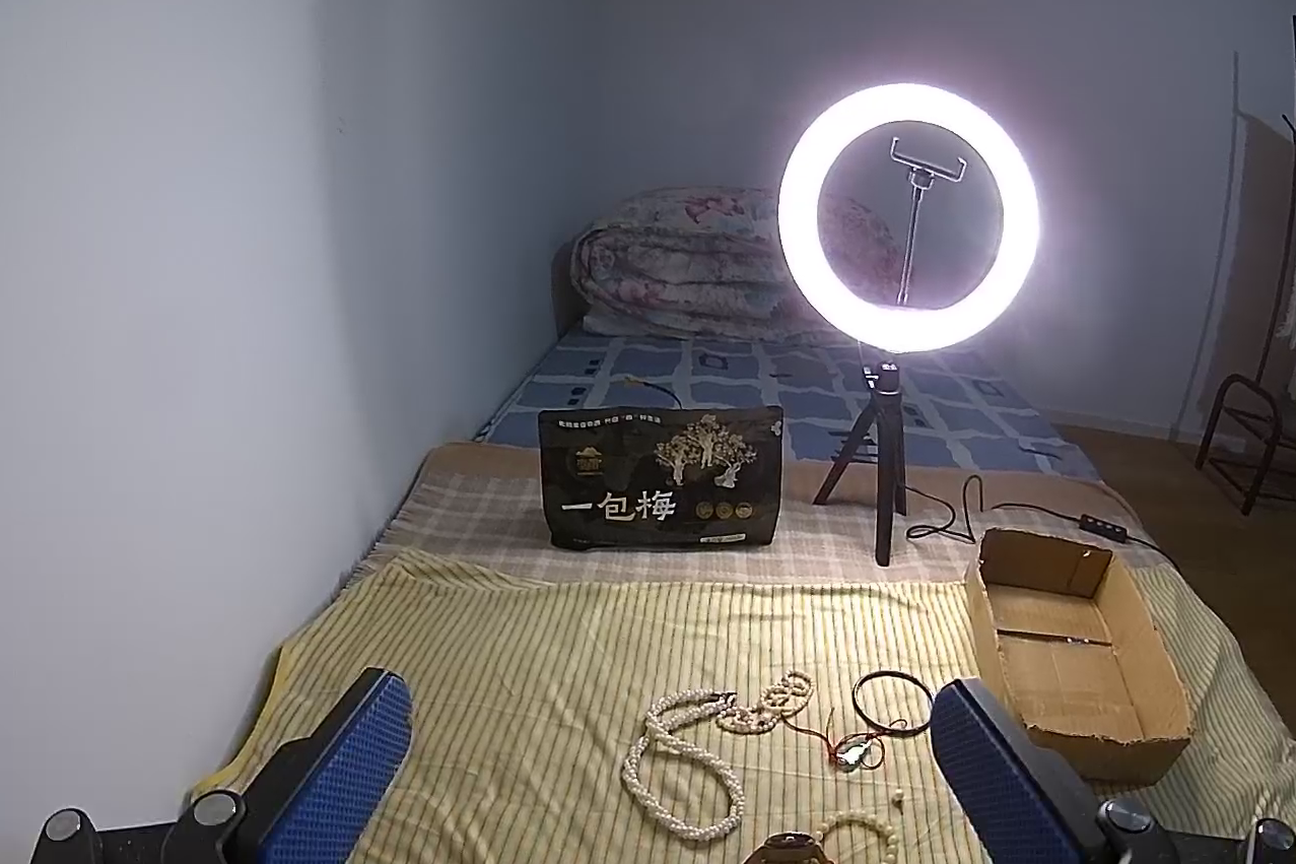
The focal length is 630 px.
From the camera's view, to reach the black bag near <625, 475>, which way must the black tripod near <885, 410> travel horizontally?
Left

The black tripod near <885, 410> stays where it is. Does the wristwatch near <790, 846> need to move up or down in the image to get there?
Up

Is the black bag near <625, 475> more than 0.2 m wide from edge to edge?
No

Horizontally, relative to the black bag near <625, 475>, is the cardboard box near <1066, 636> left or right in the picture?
Right

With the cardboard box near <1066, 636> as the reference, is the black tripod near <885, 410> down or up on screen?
Up

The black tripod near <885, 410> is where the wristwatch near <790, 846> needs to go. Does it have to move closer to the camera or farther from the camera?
Farther

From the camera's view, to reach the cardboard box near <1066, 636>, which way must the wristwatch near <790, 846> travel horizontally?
Right

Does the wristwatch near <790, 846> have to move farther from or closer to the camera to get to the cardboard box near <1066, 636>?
Farther

